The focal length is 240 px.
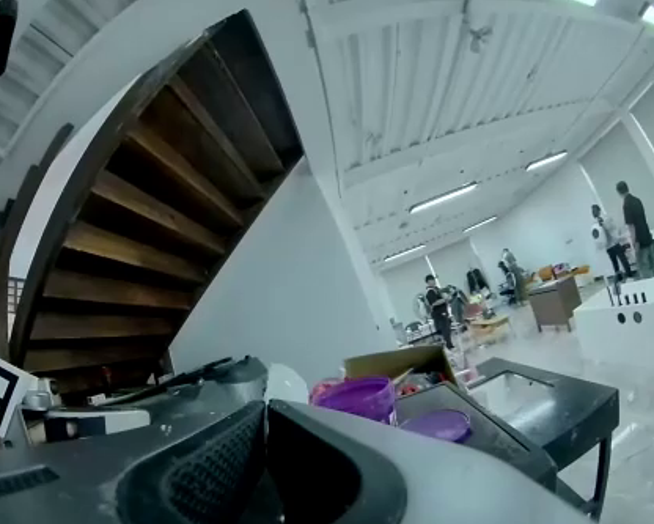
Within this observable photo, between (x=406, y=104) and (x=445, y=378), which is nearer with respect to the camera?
(x=445, y=378)

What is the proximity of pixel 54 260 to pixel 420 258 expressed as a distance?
5.60 metres

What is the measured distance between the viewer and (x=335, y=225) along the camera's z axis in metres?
1.88

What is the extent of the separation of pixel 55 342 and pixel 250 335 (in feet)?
4.41

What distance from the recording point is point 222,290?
1773mm

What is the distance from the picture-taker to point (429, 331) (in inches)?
199.17

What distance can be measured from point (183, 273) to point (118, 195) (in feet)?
2.58

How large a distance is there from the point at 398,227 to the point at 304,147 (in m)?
2.97

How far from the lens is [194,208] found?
1.34m

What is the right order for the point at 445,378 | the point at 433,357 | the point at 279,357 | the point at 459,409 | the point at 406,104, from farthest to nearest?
the point at 406,104, the point at 279,357, the point at 433,357, the point at 445,378, the point at 459,409

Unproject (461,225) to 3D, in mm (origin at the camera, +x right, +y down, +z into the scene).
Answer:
(2746, -750, 4760)

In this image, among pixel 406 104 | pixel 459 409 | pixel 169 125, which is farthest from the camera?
pixel 406 104

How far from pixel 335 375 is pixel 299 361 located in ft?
0.94

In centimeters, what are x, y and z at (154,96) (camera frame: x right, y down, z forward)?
(-64.4, -70.1, 69.7)

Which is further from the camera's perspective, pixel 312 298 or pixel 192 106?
pixel 312 298

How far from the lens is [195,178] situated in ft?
3.94

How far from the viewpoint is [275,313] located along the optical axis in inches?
68.23

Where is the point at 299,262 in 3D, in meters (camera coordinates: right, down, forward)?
(-0.208, -0.001, 1.816)

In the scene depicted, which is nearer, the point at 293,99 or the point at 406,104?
the point at 293,99

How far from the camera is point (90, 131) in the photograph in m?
0.70

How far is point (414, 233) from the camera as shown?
4.72 meters

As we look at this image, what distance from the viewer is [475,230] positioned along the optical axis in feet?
15.95

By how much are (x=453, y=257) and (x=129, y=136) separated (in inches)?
217.46
